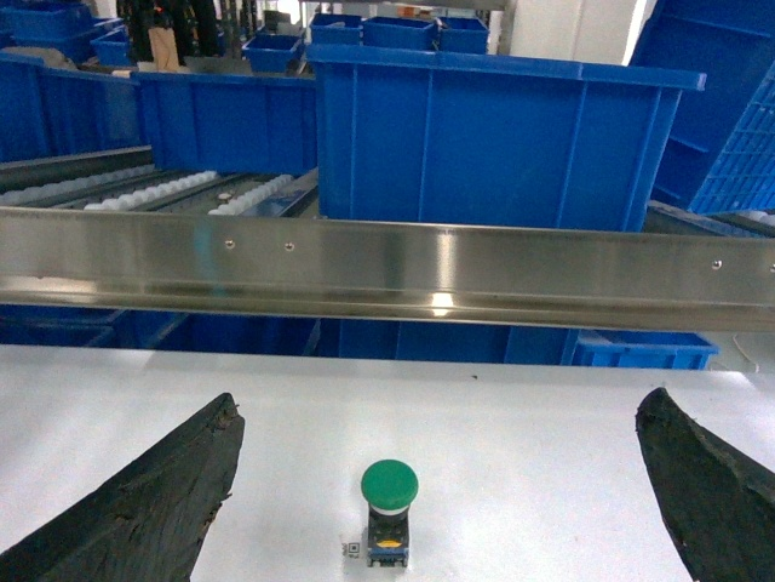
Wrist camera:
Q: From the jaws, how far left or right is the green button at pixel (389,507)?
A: It's 1.5 centimetres left.
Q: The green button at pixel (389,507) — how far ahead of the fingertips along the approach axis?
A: 12.7 centimetres along the approach axis.
